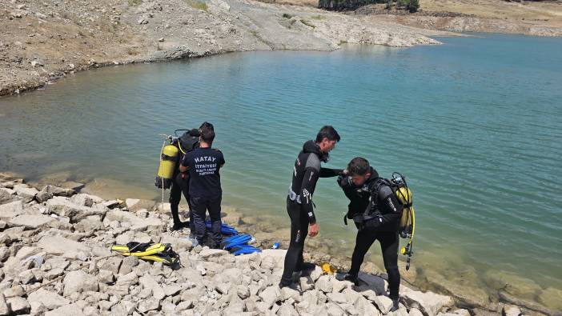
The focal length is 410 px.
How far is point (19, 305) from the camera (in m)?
5.395
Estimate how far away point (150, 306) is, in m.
5.941
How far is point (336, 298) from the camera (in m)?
6.789
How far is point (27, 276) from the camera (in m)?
6.041
